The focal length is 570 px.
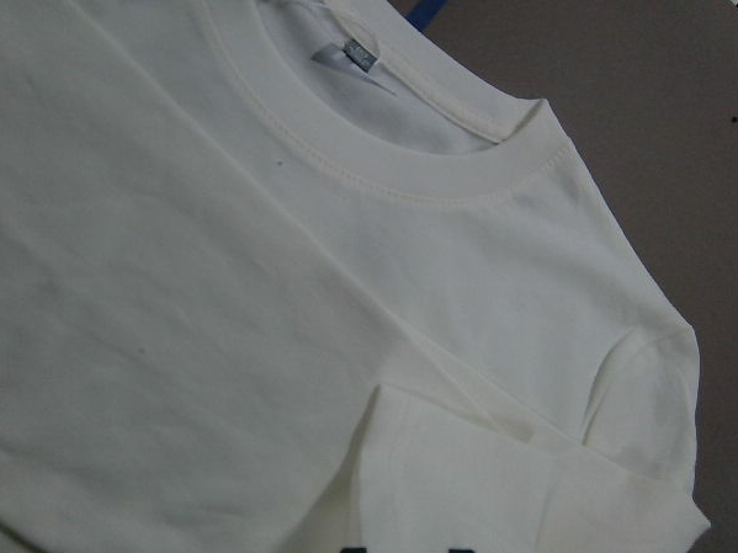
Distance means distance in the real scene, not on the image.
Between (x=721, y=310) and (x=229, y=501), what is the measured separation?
283mm

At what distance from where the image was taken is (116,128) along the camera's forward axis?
20.1 centimetres

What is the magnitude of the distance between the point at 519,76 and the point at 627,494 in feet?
0.684

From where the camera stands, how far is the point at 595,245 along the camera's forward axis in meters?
0.290

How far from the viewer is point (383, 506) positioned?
203 mm

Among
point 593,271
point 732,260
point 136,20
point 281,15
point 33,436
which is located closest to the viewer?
point 33,436

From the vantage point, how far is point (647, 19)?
33.7cm

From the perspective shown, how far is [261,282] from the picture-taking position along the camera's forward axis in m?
0.214

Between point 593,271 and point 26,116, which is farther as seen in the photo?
point 593,271

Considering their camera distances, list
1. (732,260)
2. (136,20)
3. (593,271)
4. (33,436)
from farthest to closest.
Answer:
(732,260) → (593,271) → (136,20) → (33,436)

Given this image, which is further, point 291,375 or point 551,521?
point 551,521

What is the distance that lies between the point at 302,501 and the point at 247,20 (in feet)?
0.618

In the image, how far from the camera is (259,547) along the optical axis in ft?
0.641

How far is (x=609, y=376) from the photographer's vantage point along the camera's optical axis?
28.0 cm

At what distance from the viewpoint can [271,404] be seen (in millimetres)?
208

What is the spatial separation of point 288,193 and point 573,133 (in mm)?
161

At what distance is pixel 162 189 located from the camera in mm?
204

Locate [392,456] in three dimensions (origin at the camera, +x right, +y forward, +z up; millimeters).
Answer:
(9, 216, -68)

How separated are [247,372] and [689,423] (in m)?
0.230

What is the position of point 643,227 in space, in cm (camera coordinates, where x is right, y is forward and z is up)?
(14.7, 30.8, 2.6)

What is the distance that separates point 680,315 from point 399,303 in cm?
16.6

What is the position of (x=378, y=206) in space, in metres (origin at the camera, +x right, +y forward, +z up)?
(0.004, 0.242, 0.030)

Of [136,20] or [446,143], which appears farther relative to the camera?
[446,143]
